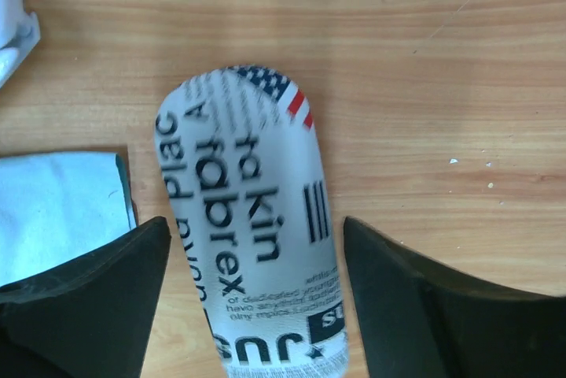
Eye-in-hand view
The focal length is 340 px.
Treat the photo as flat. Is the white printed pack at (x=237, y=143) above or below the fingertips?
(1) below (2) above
(2)
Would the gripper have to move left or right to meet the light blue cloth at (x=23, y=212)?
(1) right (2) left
(2)
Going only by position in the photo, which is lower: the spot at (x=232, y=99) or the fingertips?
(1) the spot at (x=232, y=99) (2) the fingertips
(2)
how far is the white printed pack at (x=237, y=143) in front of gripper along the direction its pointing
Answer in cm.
0.6 centimeters.
